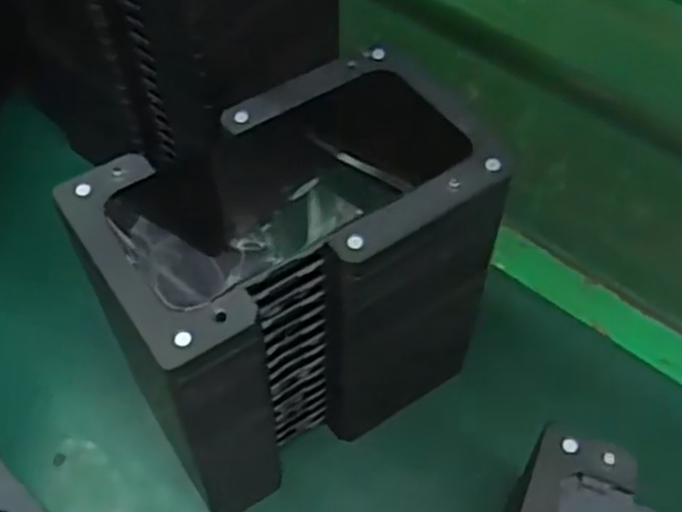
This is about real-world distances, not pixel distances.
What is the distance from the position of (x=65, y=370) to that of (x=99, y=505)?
0.330 ft

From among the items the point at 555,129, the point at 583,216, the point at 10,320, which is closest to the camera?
the point at 10,320

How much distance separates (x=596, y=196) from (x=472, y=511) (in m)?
0.285

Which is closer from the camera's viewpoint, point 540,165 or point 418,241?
point 418,241

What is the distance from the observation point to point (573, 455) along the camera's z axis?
35.0cm

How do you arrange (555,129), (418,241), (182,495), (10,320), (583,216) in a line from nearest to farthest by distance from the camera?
(418,241) → (182,495) → (10,320) → (583,216) → (555,129)

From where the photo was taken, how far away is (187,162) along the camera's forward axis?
1.502 ft

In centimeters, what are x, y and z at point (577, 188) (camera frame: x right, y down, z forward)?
(18.7, -5.4, 60.9)

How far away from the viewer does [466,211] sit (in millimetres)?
355

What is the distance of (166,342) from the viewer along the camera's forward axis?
295 millimetres

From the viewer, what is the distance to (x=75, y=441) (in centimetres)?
47.7

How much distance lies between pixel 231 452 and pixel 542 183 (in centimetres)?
35.3

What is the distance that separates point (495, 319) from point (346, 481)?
0.487 feet

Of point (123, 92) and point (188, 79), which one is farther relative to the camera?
point (123, 92)

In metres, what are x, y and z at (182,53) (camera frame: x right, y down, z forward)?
(-0.079, -0.102, 0.385)

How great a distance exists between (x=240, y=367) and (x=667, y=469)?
0.268 m

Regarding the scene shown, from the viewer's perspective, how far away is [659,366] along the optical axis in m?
0.493

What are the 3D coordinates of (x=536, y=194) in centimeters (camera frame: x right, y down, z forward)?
(15.2, -4.7, 59.7)

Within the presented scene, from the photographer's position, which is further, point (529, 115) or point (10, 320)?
point (529, 115)

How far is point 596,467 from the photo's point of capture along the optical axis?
34.6 centimetres

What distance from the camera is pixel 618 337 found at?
51.0 centimetres

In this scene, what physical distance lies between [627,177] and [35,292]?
46.0cm

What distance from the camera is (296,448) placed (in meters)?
0.464
